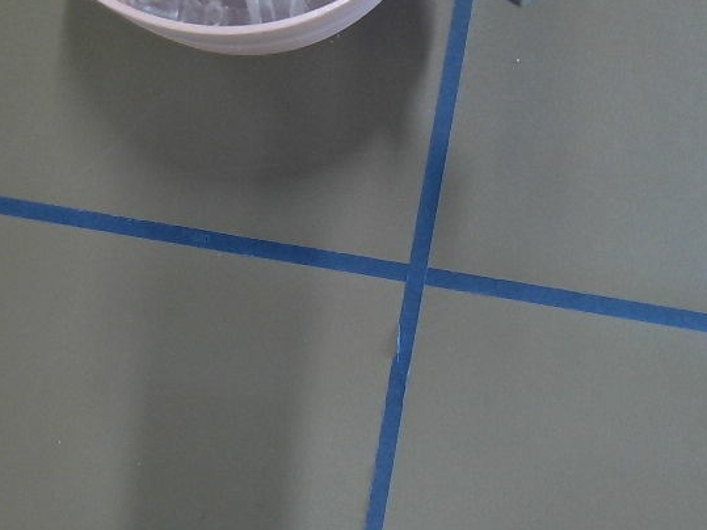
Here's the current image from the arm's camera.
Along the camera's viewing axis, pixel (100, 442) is 13.0 in out.
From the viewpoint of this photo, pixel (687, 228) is 13.2 in away.
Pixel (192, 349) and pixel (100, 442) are 2.9 in apart.
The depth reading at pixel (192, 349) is 13.1 in.
